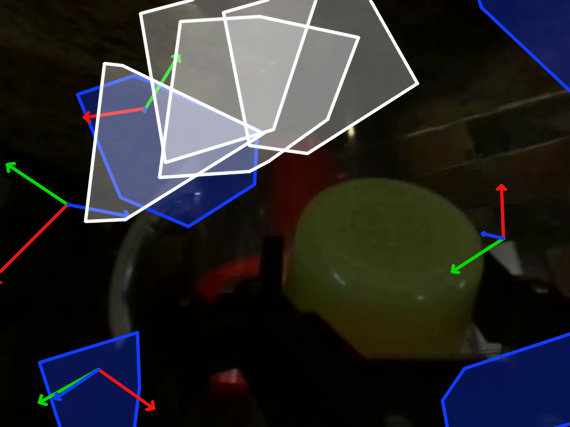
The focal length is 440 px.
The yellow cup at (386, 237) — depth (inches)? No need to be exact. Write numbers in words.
five inches
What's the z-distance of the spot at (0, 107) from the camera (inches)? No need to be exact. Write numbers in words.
sixteen inches
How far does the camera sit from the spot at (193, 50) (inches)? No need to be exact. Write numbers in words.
thirteen inches
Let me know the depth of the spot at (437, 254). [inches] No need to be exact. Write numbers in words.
five inches
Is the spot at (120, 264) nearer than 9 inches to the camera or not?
no
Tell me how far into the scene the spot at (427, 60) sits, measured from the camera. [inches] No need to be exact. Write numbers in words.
fourteen inches
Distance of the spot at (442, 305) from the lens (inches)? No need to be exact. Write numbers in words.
five inches
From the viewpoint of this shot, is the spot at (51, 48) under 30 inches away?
yes
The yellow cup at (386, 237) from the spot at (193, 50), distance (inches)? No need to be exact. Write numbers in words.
eleven inches
